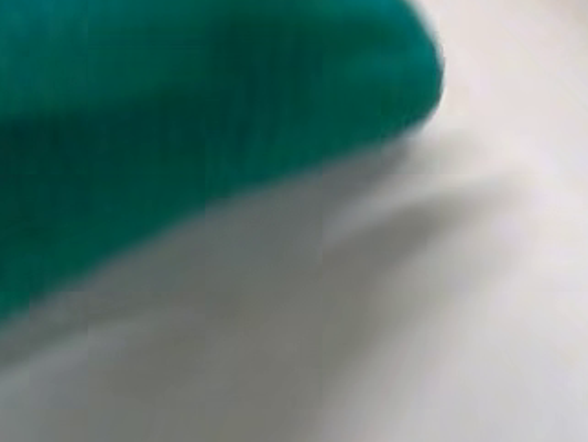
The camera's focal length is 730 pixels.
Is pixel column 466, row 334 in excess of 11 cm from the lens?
yes
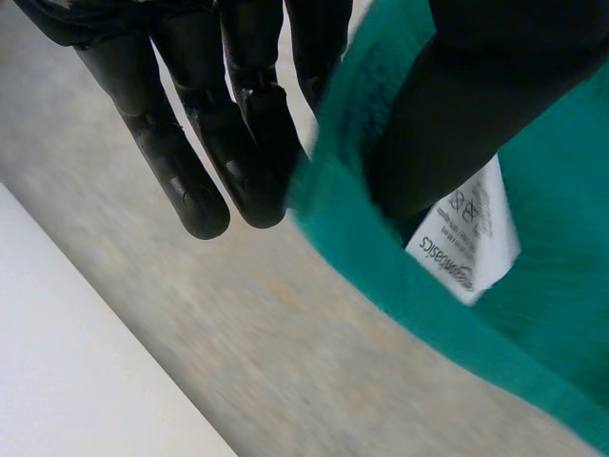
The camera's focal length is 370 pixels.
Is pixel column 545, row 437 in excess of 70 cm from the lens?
no
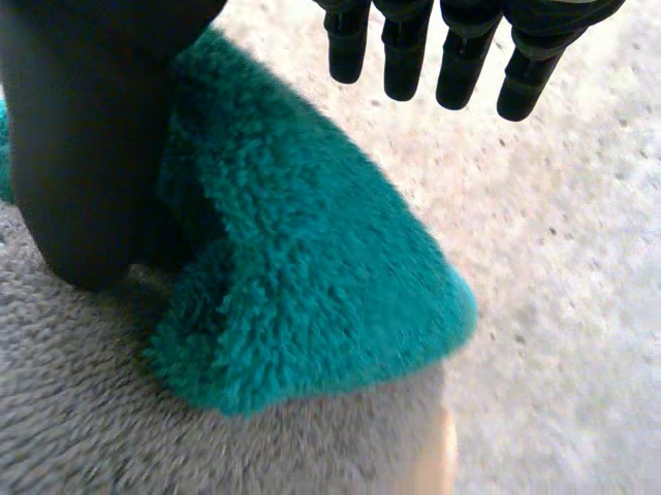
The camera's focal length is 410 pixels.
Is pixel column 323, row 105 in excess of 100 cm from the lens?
no
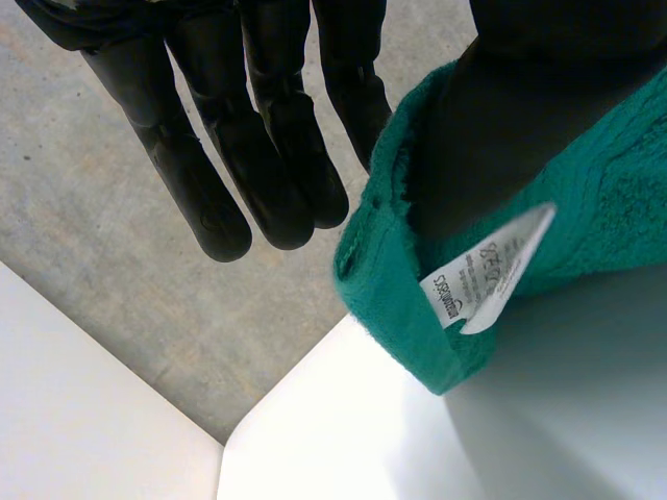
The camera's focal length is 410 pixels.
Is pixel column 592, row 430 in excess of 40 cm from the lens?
no
